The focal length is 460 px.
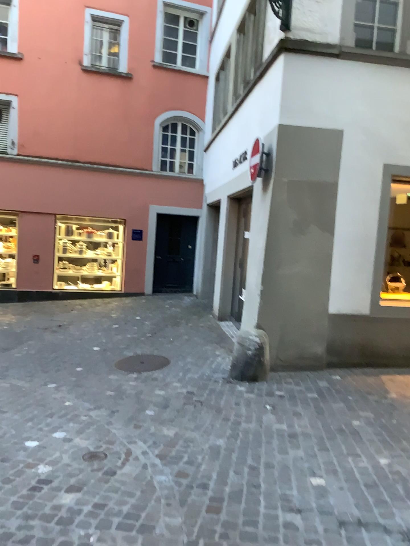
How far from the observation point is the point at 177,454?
317 cm

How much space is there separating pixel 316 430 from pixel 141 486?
1.55m

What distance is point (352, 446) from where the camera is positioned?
336 centimetres

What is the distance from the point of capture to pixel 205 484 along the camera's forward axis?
9.15 ft

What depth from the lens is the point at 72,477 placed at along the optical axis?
2766 mm

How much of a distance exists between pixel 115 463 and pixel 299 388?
232 centimetres

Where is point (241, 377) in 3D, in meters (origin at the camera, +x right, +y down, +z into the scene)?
(0.40, 1.19, 4.91)

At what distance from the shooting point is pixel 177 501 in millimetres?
2590

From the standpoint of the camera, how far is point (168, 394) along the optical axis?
4.44 meters

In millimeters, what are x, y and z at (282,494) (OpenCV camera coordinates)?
(457, 1342, 2684)

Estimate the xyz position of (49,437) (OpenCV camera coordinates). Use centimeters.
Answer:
(-114, 126, 337)

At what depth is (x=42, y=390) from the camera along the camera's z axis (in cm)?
447

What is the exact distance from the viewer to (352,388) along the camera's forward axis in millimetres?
4750

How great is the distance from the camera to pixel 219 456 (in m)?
3.16
